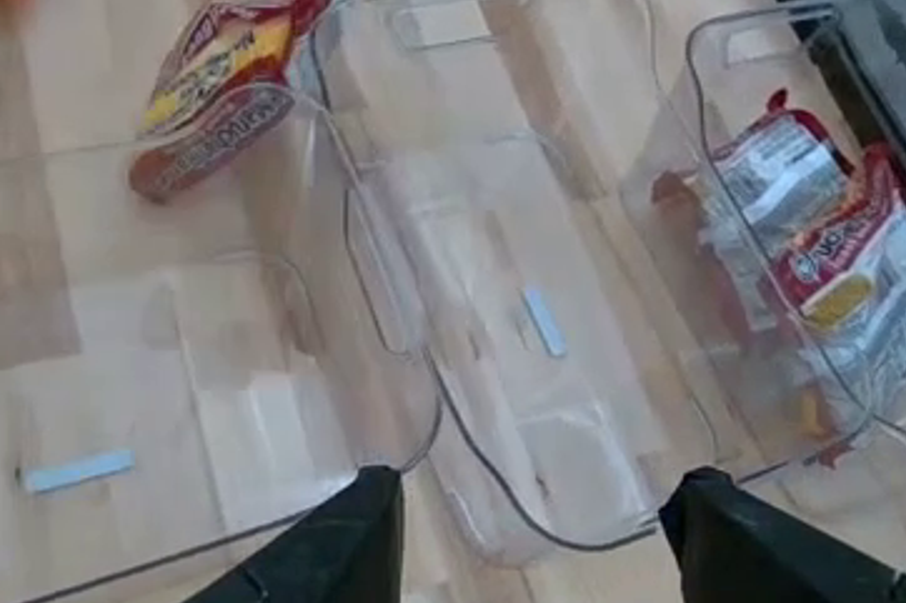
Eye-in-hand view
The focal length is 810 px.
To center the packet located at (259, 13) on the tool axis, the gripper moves 10.5 cm to the left and 7.8 cm up.
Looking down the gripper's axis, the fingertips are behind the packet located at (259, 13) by 29.3 cm.
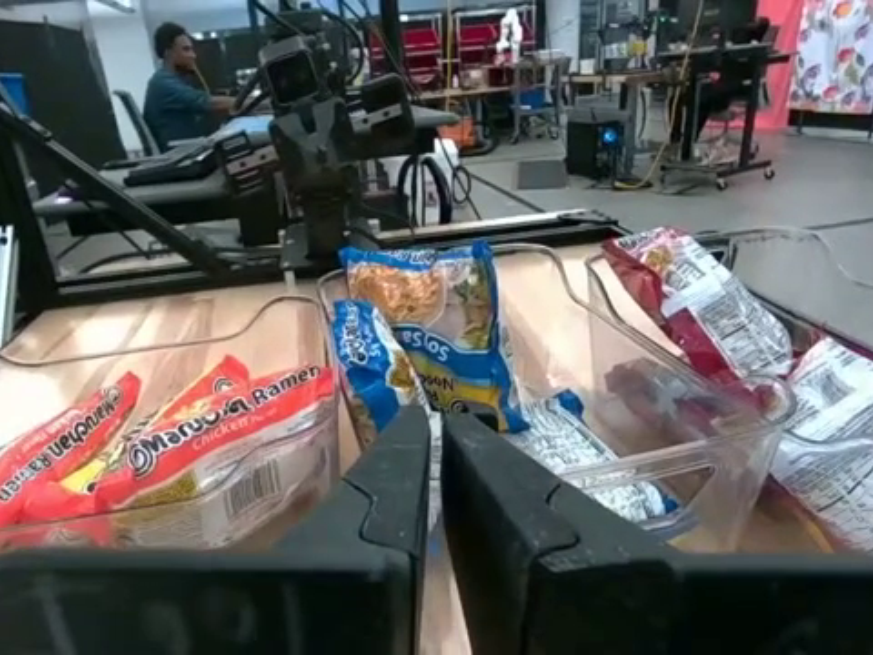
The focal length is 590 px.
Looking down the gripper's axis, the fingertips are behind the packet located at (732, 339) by 17.1 cm.
